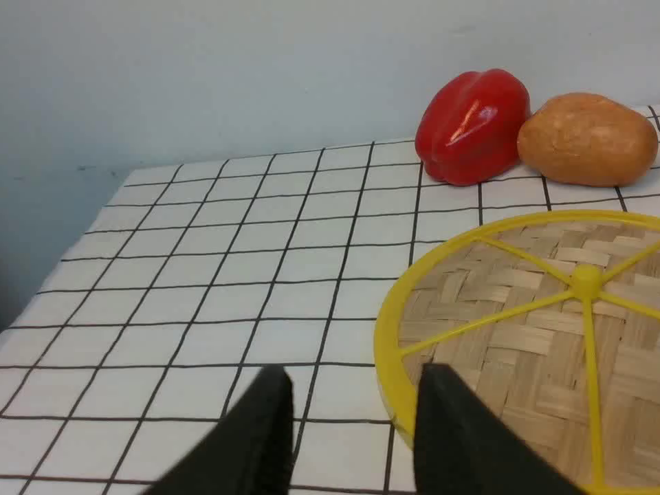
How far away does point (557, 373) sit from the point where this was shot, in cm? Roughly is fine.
28 centimeters.
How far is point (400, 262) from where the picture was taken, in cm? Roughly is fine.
41 centimeters.
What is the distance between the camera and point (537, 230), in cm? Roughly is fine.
38 centimeters.
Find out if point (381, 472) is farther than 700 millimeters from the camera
No.
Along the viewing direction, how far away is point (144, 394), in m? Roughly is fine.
0.36 meters.
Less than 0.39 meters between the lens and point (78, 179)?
No.
